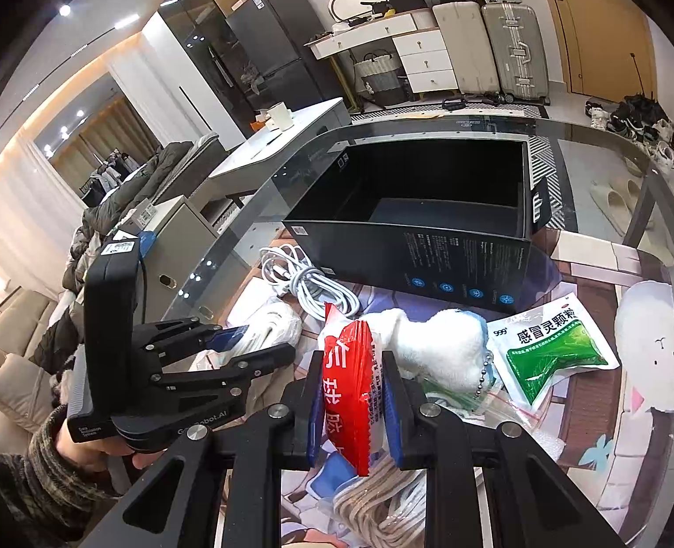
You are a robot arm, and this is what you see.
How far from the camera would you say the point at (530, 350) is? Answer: about 0.133 m
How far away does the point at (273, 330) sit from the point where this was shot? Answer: about 0.213 m
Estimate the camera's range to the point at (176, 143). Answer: about 1.548 m
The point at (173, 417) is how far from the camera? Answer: about 0.113 m
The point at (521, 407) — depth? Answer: about 0.120 m
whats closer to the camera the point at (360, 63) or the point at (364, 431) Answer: the point at (364, 431)
